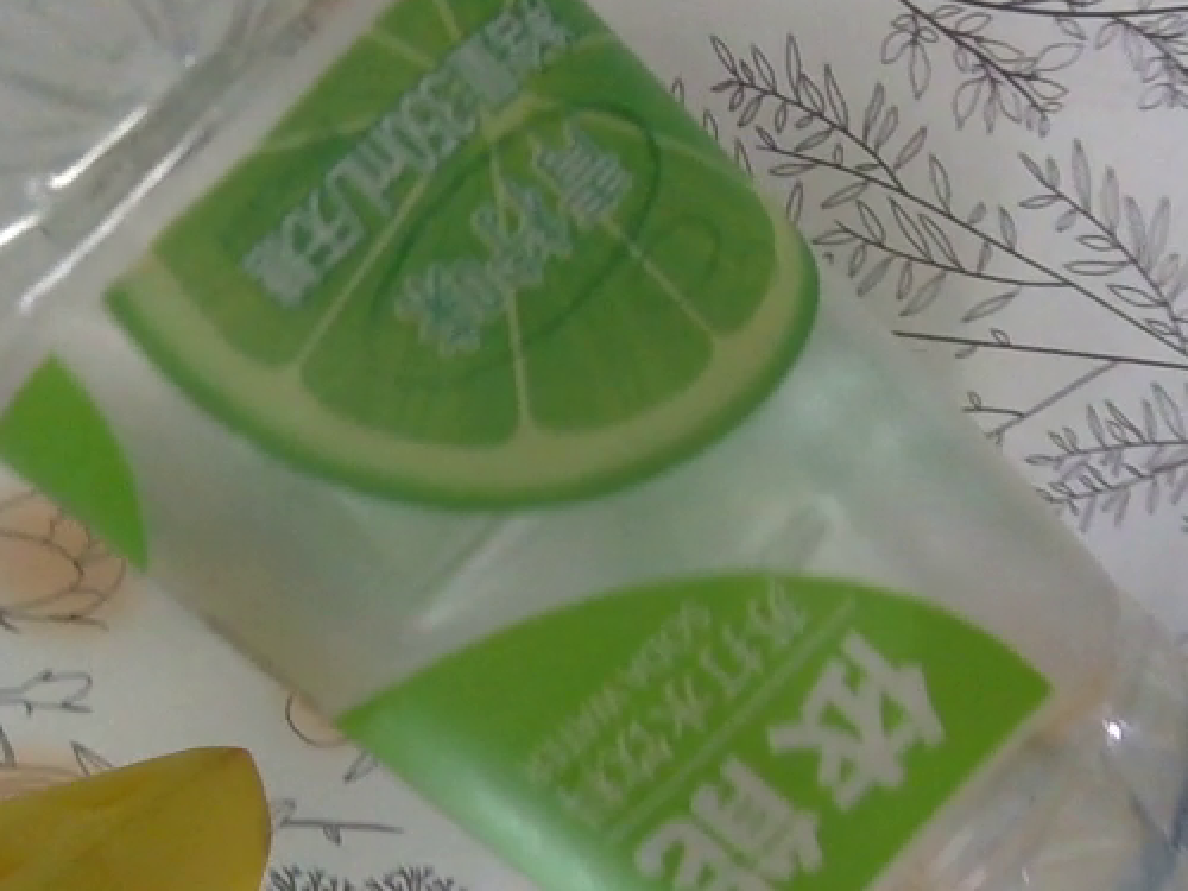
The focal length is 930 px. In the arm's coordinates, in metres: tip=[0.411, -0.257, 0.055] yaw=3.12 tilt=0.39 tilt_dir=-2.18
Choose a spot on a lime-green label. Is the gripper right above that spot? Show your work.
Lime-green label: at (535, 350)
Where the gripper would land: (724, 784)
Error right in the picture ≈ -0.018 m
Error up in the picture ≈ 0.045 m
Picture right, in the arm's axes = (cos(yaw), sin(yaw)) = (cos(3.12), sin(3.12)) = (-1.000, 0.022)
Picture up, in the arm's axes = (-sin(yaw), cos(yaw)) = (-0.022, -1.000)
Move = error right * picture right + error up * picture up = -0.018 * (-1.000, 0.022) + 0.045 * (-0.022, -1.000) = (0.017, -0.045) m
Target = tip + move = (0.411, -0.257) + (0.017, -0.045) = (0.428, -0.302) m
Length of the move = sqrt(0.017^2 + (-0.045)^2) = 0.048 m
Lined up (within 0.02 m)? 0.048 >= 0.02, so no
